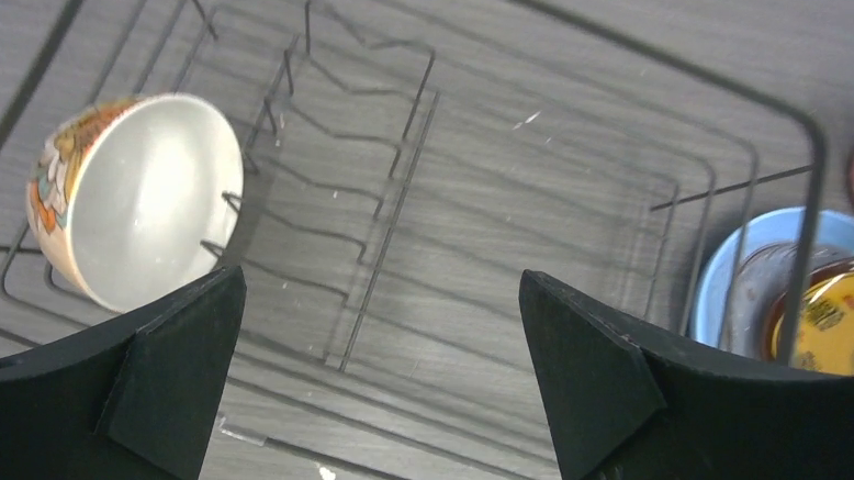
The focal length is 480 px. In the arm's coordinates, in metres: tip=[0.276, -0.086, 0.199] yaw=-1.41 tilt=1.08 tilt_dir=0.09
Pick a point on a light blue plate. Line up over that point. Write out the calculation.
Light blue plate: at (774, 226)
Where the gripper would land: (345, 302)
Offset right in the picture ≈ 0.319 m
Offset up in the picture ≈ 0.056 m
Picture right, in the arm's axes = (cos(yaw), sin(yaw)) = (cos(-1.41), sin(-1.41)) = (0.160, -0.987)
Picture up, in the arm's axes = (-sin(yaw), cos(yaw)) = (0.987, 0.160)
Move = offset right * picture right + offset up * picture up = 0.319 * (0.160, -0.987) + 0.056 * (0.987, 0.160) = (0.106, -0.306) m
New position = tip + move = (0.276, -0.086) + (0.106, -0.306) = (0.382, -0.392) m
Length of the move = sqrt(0.106^2 + (-0.306)^2) = 0.324 m
Lined up before the move (within 0.02 m)? 0.324 >= 0.02, so no
